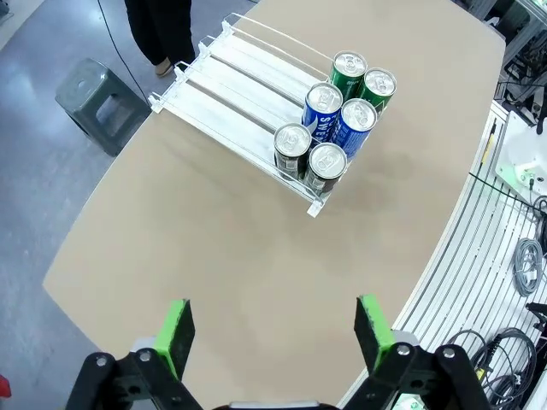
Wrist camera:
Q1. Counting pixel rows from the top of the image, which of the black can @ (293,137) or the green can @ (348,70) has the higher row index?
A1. the black can

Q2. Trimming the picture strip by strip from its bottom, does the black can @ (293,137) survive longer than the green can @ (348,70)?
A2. no

